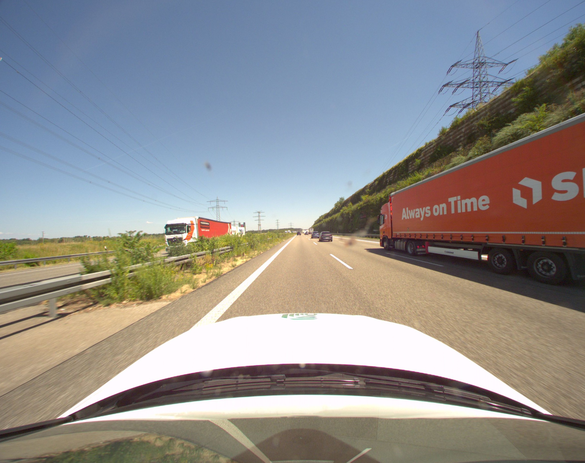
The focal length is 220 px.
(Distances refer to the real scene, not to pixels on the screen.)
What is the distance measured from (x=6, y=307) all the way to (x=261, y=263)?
25.8 feet

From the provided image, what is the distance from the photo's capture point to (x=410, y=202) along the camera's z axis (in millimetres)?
12593

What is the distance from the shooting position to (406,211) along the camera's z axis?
13.1 meters

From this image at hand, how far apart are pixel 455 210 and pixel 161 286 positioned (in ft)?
35.1

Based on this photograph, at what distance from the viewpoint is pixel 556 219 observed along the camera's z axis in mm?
5506

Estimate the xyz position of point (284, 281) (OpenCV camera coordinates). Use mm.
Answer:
(-360, 1552, 6704)

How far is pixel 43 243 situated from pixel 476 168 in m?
39.5

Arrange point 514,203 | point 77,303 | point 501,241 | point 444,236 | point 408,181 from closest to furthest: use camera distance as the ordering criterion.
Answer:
1. point 77,303
2. point 514,203
3. point 501,241
4. point 444,236
5. point 408,181

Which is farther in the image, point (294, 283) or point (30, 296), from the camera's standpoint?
point (294, 283)

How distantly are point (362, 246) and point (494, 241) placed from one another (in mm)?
12717

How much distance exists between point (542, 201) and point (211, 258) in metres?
11.3

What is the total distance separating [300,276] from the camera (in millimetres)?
7539

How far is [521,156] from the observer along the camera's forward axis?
6.30 m

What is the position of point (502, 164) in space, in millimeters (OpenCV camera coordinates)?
(6463, -2032, 6856)

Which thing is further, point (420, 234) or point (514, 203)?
point (420, 234)

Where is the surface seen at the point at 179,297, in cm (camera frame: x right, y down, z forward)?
(-281, 159, 522)

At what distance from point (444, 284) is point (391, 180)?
2129 inches

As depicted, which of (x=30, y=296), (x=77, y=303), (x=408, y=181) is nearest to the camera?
(x=30, y=296)

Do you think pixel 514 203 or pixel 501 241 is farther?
pixel 501 241

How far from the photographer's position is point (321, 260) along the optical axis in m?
11.6

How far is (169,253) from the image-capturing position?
28.5 feet

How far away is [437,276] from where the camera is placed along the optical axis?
704 cm

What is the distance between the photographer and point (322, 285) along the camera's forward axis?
6139 millimetres
